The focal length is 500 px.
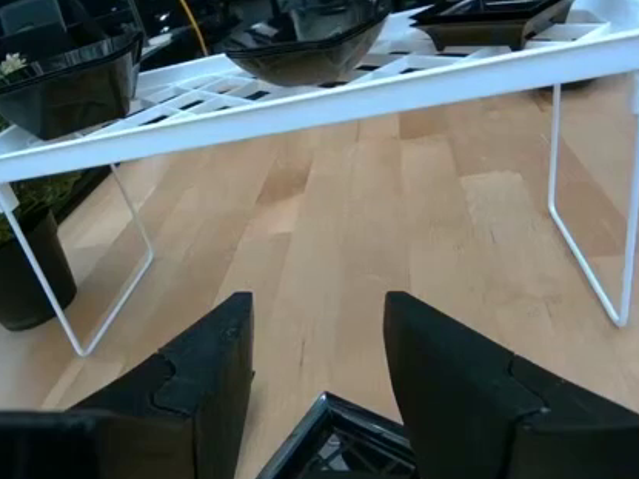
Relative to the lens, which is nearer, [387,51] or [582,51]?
[582,51]

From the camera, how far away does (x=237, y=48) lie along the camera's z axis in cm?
23.8

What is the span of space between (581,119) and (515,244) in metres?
0.21

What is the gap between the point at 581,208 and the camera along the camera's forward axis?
37.3 centimetres

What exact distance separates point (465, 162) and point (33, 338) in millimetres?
399

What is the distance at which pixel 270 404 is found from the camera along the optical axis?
0.28 meters

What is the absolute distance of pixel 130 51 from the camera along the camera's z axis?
0.28 m

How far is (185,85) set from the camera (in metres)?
0.33

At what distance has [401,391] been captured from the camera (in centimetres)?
9.7

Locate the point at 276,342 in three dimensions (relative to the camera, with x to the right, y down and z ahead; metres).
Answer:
(-0.028, 0.066, 0.319)

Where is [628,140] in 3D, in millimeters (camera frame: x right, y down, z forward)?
(259, -83, 442)

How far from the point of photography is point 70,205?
1.877 ft

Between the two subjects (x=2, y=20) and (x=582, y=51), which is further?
(x=2, y=20)

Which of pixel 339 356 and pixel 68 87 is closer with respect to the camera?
pixel 68 87

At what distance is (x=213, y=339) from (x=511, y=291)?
0.899ft

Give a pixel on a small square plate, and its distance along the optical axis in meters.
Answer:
(337, 448), 0.240 meters

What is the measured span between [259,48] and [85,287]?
0.29 metres

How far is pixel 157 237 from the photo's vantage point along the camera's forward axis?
0.47 m
